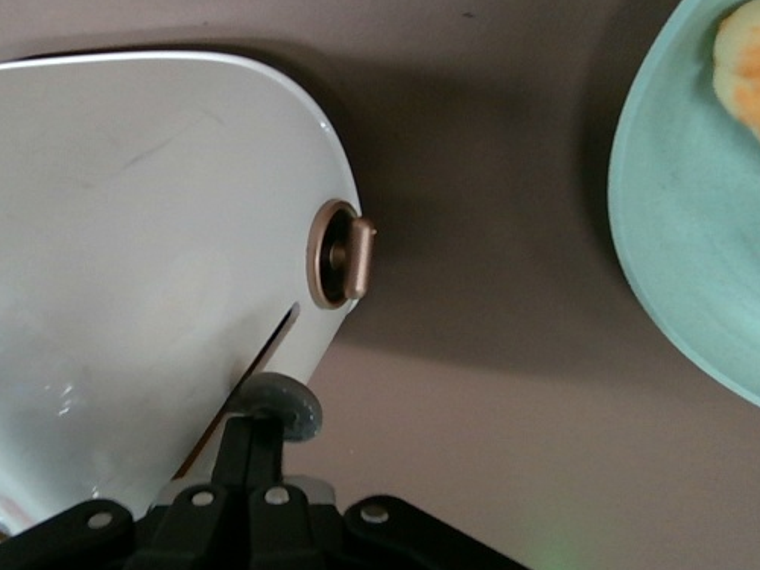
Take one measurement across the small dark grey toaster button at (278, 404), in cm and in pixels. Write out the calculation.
Actual size ≈ 2.3 cm
Opposite edges: (244, 386), (321, 426)
Size in pixels = √((321 − 244)² + (426 − 386)²) = 87 px
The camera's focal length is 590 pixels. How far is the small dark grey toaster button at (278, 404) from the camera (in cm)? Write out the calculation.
Depth = focal length × actual size ÷ size in pixels = 590 × 2.3 ÷ 87 = 15.6 cm
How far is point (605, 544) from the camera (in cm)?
31.5
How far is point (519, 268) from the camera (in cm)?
23.2
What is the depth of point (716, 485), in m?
0.255
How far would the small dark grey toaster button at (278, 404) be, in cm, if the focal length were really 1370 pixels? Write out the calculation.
Depth = focal length × actual size ÷ size in pixels = 1370 × 2.3 ÷ 87 = 36.2 cm
